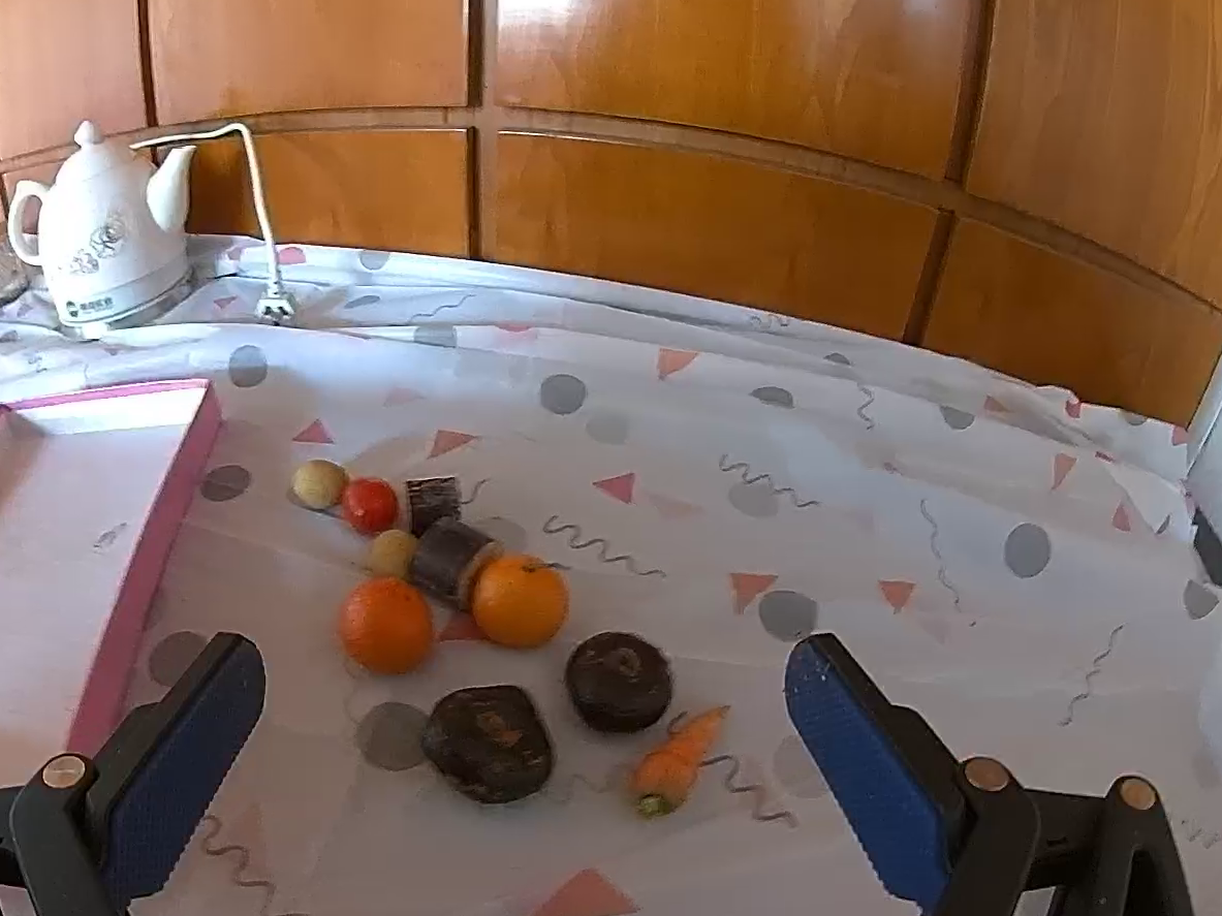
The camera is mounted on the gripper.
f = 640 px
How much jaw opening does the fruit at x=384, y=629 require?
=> 4cm
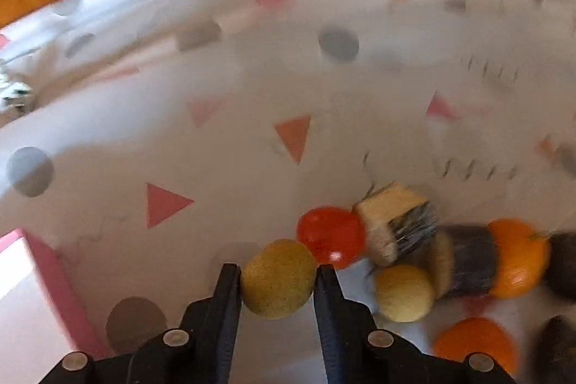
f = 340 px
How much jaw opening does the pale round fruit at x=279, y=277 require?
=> 3cm
